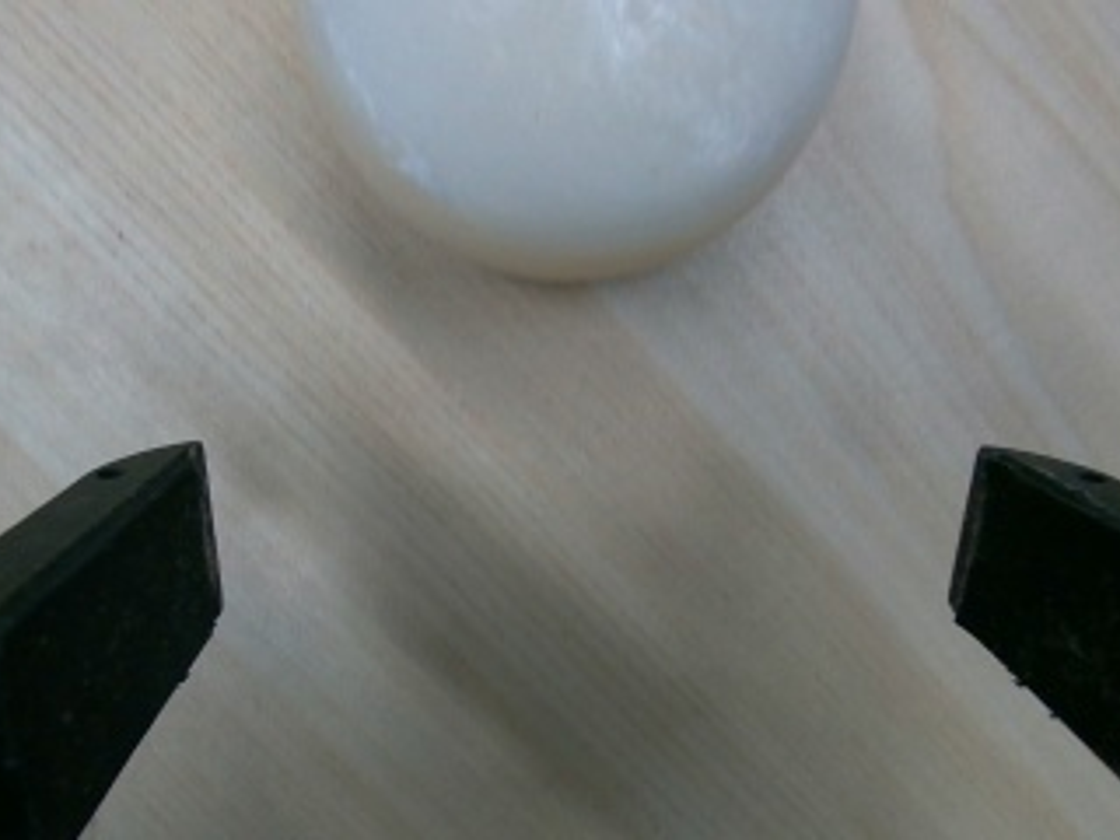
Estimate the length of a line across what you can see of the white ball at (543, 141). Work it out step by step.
True span ≈ 5.4 cm
Opposite edges: (341, 141), (803, 141)
Span in pixels = 803 - 341 = 462 px
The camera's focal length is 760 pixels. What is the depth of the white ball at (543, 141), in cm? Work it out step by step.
Distance = focal length · true span / span in pixels = 760 · 5.4 / 462 = 8.9 cm
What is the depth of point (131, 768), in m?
0.125
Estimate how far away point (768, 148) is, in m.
0.087
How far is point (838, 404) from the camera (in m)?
0.125
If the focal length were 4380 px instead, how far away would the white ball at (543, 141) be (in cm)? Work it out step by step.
Distance = focal length · true span / span in pixels = 4380 · 5.4 / 462 = 51.2 cm
